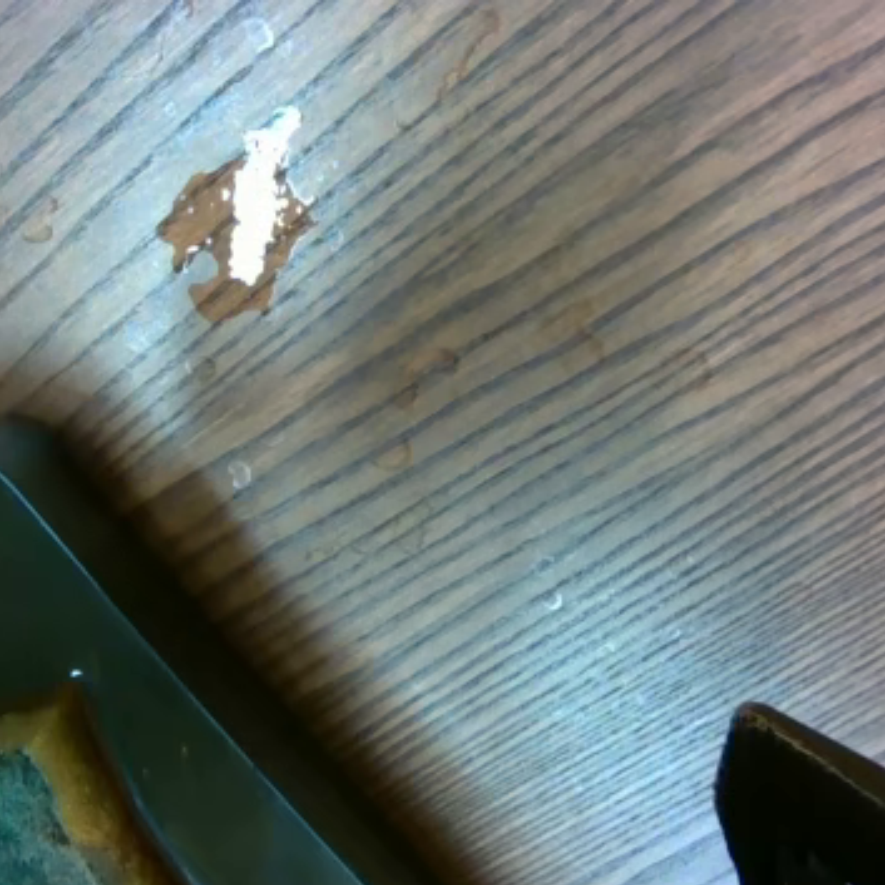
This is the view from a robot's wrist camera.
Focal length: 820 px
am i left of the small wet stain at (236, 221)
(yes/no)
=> no
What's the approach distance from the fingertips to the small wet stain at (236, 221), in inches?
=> around 4 inches
